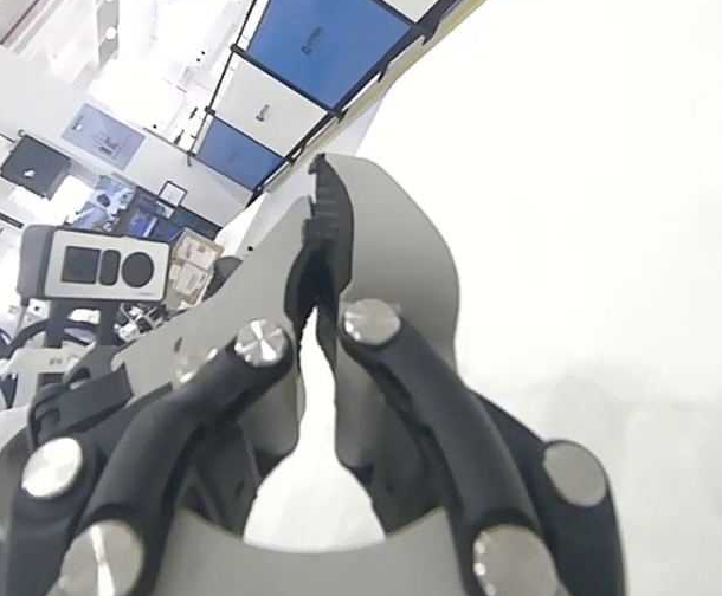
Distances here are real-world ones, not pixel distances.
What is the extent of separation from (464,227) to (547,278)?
3.91 inches

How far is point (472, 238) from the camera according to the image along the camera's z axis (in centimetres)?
34.4

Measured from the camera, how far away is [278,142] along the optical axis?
3697mm

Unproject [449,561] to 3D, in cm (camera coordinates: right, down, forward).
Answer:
(1.0, 2.9, 6.9)

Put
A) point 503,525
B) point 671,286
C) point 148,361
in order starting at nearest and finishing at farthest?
point 503,525
point 148,361
point 671,286

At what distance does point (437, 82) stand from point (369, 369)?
0.514m

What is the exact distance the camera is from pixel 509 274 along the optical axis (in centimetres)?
29.7

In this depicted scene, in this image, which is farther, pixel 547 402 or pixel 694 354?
pixel 547 402

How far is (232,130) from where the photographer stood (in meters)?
3.649

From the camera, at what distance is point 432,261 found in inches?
4.20

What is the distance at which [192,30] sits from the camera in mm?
4931

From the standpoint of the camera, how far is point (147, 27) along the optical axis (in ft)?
15.910

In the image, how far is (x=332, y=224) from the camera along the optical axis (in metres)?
0.116

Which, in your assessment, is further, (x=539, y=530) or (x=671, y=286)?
(x=671, y=286)

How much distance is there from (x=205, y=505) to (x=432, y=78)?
55.5 centimetres

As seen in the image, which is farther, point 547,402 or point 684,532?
point 547,402

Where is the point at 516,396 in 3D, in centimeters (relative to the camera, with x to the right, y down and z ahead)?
(7.1, 4.2, 25.6)

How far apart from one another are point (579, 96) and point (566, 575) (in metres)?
0.301

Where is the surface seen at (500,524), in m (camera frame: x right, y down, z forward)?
(0.016, 0.026, 0.069)

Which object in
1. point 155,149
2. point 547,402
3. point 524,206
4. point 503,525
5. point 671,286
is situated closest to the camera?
point 503,525

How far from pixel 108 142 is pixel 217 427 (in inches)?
157.22

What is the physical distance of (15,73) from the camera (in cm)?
335.7

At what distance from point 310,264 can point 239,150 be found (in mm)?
3977
